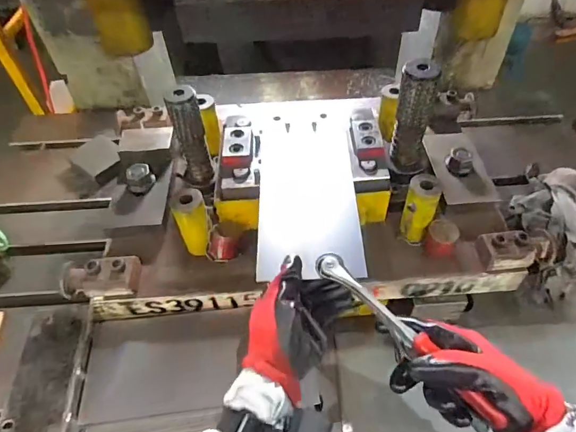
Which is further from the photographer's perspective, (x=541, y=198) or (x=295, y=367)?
(x=541, y=198)

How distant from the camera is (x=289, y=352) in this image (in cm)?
39.4

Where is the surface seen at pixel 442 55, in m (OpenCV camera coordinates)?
(0.359, -0.372, 0.955)

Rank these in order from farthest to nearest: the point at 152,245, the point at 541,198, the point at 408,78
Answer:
the point at 541,198 > the point at 152,245 > the point at 408,78

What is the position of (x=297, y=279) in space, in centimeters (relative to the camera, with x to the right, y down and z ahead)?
(1.1, 6.6, 44.2)

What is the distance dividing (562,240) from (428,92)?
39.8 centimetres

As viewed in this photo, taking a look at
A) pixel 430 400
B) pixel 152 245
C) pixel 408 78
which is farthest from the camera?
pixel 152 245

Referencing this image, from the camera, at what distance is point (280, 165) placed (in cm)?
57.5

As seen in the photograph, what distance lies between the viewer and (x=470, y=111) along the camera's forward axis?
73.9 centimetres

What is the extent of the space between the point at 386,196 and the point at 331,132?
12.5 cm

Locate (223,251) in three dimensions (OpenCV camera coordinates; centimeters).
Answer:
(-8.4, 4.6, 56.1)

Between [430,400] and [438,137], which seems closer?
[430,400]

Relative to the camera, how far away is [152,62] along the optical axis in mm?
1076

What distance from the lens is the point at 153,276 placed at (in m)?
0.571

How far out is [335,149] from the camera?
23.15 inches

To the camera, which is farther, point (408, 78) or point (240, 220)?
point (240, 220)

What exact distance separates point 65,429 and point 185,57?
186.9cm

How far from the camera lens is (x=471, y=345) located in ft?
1.203

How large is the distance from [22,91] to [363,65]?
4.219 feet

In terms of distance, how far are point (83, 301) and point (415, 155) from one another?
48.7 centimetres

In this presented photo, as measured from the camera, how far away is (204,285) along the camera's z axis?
0.593 m

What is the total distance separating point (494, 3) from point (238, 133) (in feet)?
1.198

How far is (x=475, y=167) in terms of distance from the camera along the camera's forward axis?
2.080ft
